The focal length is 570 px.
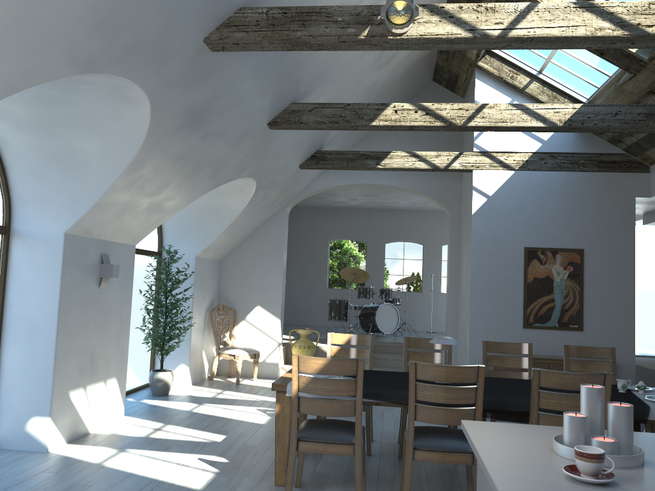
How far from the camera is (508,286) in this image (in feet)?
24.1

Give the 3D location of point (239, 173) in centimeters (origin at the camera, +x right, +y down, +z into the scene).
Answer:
(-100, -82, 647)

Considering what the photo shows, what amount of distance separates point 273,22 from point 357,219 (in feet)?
34.0

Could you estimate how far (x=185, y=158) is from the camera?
5.21 meters

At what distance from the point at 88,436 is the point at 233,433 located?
1.31 m

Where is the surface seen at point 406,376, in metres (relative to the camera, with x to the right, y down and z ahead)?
(0.65, 1.08, 4.65)

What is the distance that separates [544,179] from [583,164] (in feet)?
1.73

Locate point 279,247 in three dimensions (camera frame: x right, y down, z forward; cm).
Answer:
(-77, 4, 903)

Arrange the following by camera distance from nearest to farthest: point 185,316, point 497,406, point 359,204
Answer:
point 497,406, point 185,316, point 359,204

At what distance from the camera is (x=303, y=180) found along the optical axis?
858cm

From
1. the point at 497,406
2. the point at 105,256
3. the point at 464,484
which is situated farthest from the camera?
the point at 105,256

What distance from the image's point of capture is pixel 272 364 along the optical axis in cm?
889

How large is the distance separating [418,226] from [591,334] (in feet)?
23.1

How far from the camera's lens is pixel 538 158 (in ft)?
24.4

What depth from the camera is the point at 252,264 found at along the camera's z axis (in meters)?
9.06

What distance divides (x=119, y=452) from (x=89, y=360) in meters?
0.95

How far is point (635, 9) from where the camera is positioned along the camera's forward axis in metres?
3.57

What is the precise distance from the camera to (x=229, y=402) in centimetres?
693

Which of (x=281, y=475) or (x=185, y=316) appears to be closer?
(x=281, y=475)

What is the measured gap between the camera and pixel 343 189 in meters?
11.5

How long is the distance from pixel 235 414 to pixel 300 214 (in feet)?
27.7

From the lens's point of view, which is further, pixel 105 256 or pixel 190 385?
pixel 190 385

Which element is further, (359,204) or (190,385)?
(359,204)
